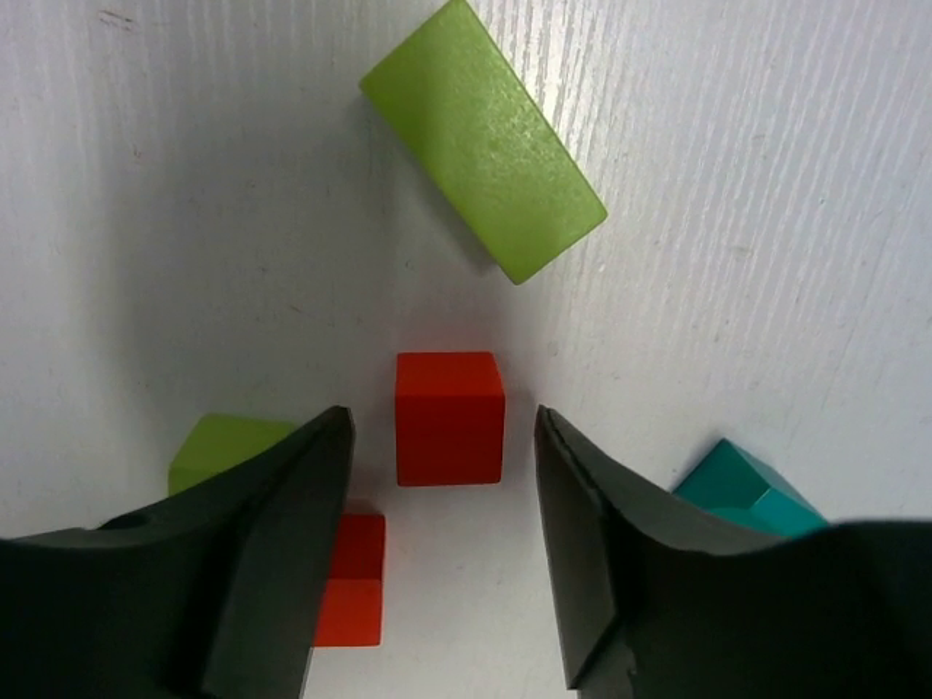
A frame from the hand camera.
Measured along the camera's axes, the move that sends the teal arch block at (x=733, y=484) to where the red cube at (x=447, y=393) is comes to 0.078 m to the left, 0.027 m up and 0.029 m back.
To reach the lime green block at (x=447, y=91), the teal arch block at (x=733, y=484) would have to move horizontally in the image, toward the left.
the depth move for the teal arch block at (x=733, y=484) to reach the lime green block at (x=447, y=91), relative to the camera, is closer
